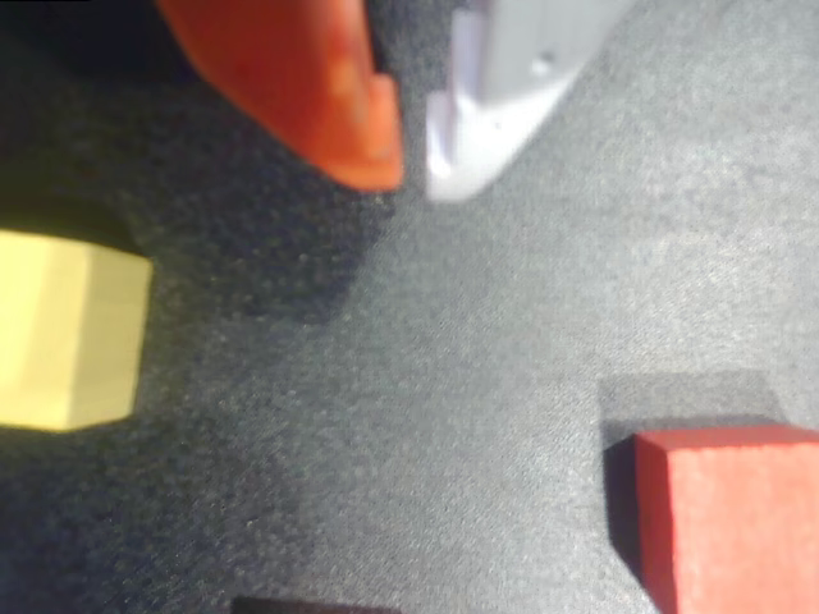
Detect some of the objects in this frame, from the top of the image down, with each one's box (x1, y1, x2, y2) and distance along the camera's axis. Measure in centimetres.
1. yellow block: [0, 230, 152, 431], 13.3 cm
2. red cube: [636, 425, 819, 614], 12.8 cm

